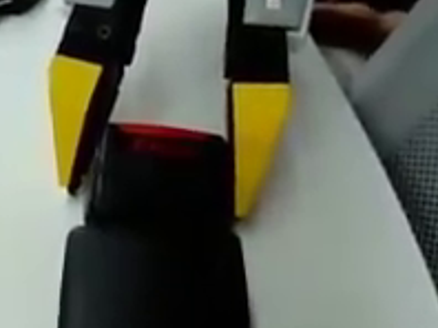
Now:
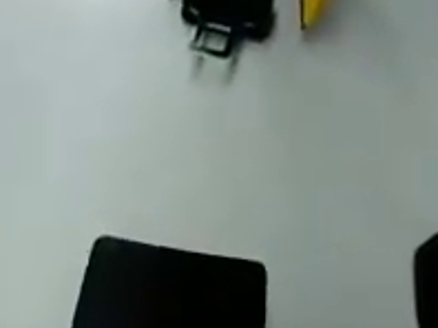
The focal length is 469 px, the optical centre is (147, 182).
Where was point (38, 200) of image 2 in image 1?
out of view
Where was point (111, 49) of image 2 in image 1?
out of view
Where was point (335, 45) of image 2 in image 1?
hidden
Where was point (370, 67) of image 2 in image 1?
hidden
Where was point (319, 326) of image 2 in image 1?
out of view
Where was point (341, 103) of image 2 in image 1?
hidden
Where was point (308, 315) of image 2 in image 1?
out of view
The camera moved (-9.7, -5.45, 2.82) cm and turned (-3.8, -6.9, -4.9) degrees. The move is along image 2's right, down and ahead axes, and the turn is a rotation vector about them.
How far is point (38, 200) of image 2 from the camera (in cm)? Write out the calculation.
Same point in image 1: out of view, so can't triangulate
Depth ≈ 17.6 cm
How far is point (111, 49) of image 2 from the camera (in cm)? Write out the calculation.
Same point in image 1: out of view, so can't triangulate
Depth ≈ 24.0 cm
